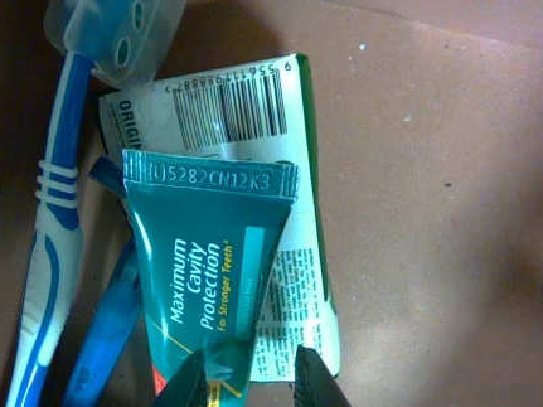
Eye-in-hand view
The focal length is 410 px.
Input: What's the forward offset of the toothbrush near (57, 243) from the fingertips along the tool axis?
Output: 1.0 centimetres.
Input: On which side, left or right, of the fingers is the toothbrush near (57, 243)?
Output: Left.
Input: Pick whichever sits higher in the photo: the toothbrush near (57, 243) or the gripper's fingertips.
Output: The toothbrush near (57, 243).
